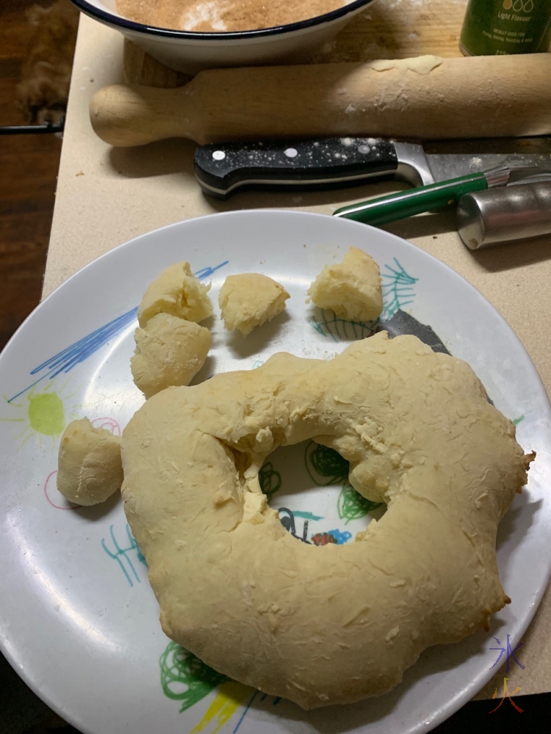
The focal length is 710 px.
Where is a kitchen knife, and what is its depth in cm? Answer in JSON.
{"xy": [308, 164], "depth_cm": 40.8}
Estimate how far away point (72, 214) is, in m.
0.429
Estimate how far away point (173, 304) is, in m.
0.348
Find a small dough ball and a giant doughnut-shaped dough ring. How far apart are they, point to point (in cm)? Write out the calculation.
Small dough ball: at (168, 353), depth ≈ 32.9 cm
Giant doughnut-shaped dough ring: at (330, 585), depth ≈ 27.2 cm
Gap across the image ≈ 11.4 cm
Depth gap = 32.9 − 27.2 = 5.7 cm
Total distance = √(gap across the image² + depth gap²) = √(11.4² + 5.7²) = 12.7 cm
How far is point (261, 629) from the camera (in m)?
0.269
